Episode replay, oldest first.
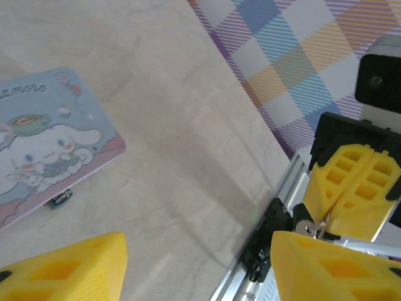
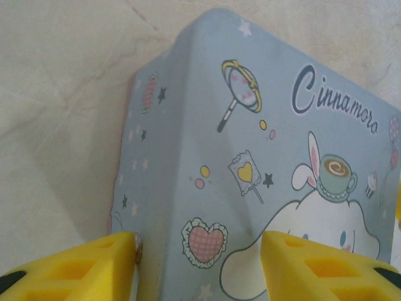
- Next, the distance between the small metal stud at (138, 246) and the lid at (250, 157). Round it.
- Approx. 5 centimetres.
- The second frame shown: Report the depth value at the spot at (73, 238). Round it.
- Approx. 13 centimetres.
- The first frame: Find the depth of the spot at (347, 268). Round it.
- Approx. 7 centimetres.
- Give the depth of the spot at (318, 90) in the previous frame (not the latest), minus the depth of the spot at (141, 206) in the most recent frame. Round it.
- 55 centimetres.
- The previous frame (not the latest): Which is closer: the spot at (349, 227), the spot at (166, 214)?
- The spot at (349, 227).
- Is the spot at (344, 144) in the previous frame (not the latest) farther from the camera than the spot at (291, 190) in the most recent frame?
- Yes.
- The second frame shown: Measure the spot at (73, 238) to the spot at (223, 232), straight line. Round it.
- Approx. 9 centimetres.
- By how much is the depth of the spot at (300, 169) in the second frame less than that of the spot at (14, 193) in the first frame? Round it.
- 12 centimetres.
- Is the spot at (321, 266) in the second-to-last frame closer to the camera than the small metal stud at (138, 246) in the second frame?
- Yes.
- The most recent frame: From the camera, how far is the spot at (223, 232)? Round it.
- Approx. 9 centimetres.
